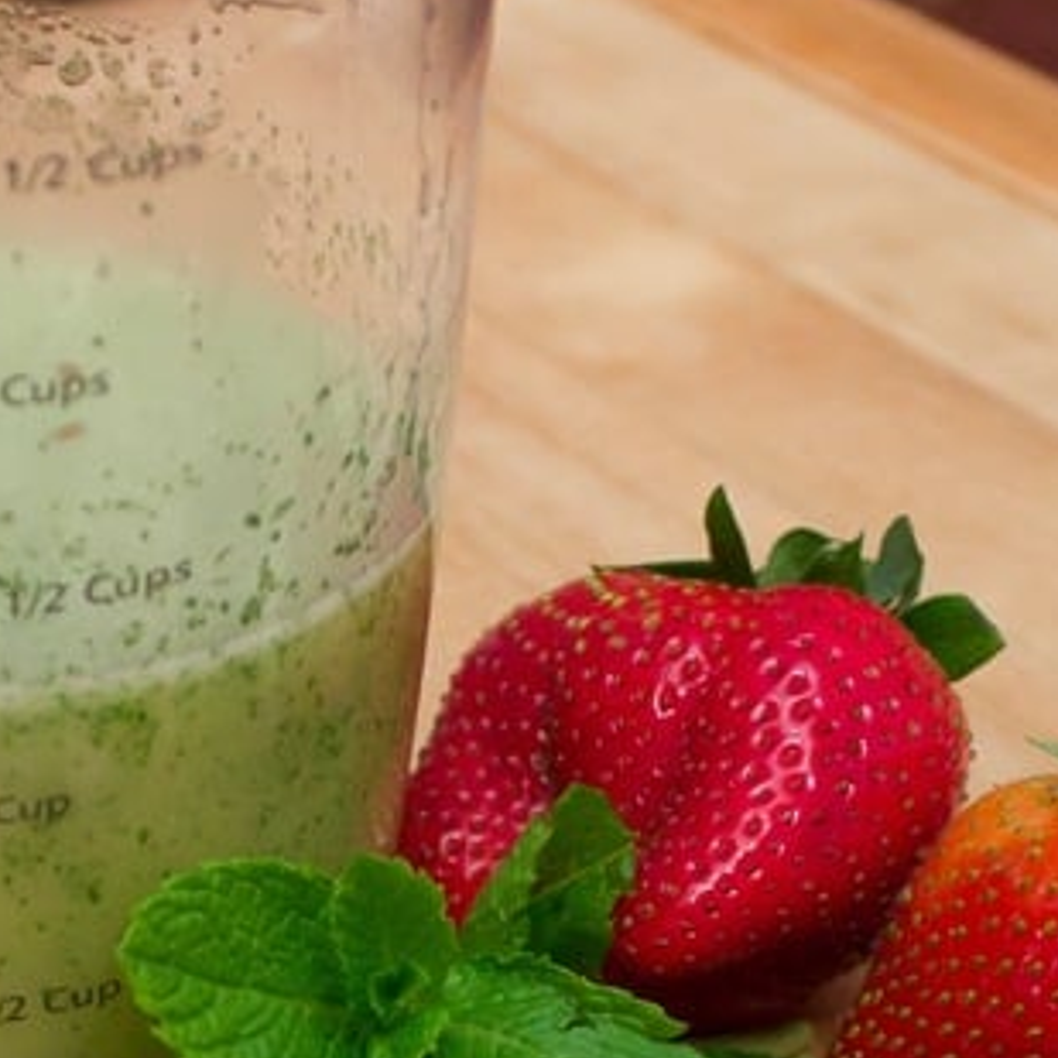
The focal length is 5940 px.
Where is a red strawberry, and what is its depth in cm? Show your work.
Location: (717, 758)
Edges: (409, 813), (956, 717)
Apparent size = sqrt((956 - 409)^2 + (813 - 717)^2) = 555 px
Actual size ≈ 4.7 cm
Distance from the camera = focal length * actual size / apparent size = 5940 * 4.7 / 555 = 50.3 cm
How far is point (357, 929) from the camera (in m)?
0.473
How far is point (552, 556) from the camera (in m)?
0.614
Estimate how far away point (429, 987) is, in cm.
47.4
